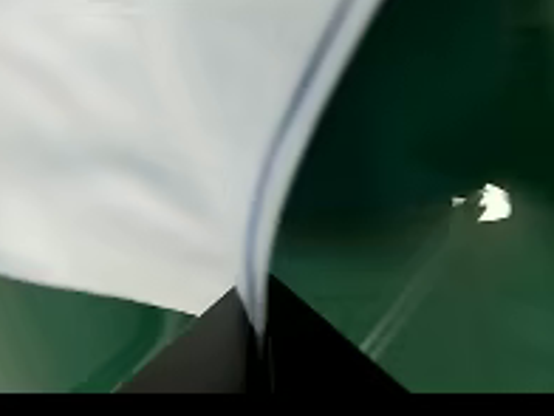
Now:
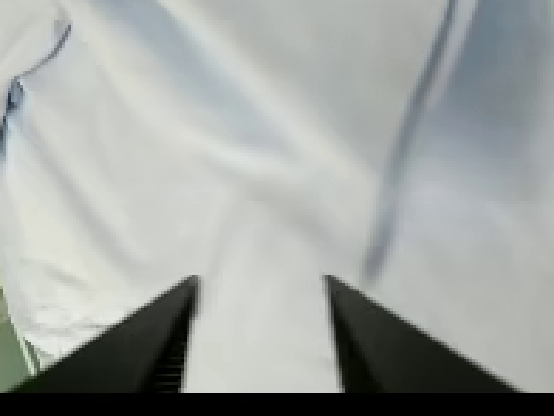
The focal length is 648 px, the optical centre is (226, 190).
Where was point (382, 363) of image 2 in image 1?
on the gripper
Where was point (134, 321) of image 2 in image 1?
on the gripper
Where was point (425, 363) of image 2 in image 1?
on the gripper
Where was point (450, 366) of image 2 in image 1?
on the gripper
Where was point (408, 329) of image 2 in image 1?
on the gripper
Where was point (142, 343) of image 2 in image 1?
on the gripper
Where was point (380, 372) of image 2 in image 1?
on the gripper
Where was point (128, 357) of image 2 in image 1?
on the gripper
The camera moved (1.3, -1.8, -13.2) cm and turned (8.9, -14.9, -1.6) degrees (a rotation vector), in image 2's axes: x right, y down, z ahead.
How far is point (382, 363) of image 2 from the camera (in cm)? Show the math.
Same point in image 1: it moves with the camera, so can't triangulate
Estimated depth ≈ 11.9 cm
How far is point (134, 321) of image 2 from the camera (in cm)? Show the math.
Same point in image 1: it moves with the camera, so can't triangulate
Estimated depth ≈ 13.3 cm
